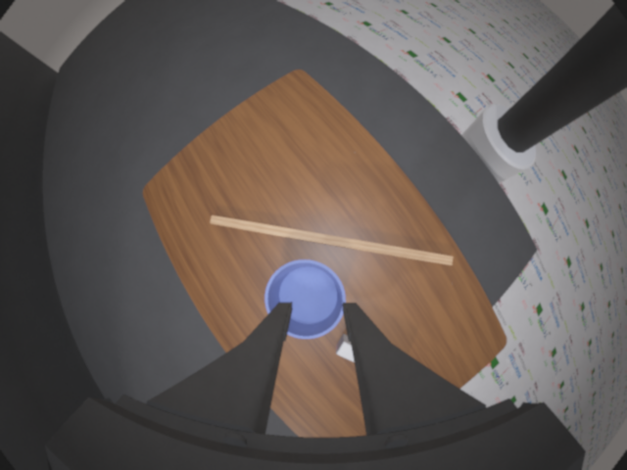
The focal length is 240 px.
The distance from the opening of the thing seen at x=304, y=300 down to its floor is 0.025 m.
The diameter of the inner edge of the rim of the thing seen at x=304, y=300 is 0.063 m.
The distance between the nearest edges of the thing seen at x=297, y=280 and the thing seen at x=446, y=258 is 0.019 m.
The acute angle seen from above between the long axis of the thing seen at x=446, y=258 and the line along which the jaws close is 10°.
